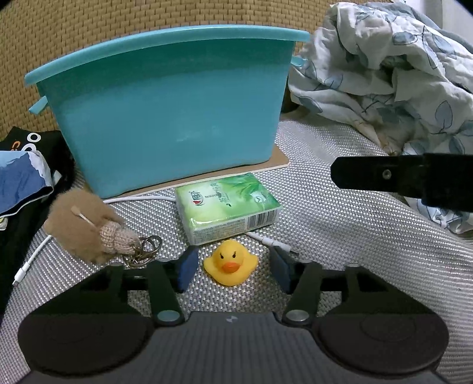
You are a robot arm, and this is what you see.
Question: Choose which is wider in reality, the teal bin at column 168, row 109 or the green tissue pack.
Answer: The teal bin.

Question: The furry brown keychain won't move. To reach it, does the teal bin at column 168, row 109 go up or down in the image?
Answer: Down.

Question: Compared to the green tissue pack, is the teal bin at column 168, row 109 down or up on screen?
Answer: Up.

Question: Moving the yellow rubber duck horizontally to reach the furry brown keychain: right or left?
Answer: Left.

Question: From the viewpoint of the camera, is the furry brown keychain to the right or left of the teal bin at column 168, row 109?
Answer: Left.

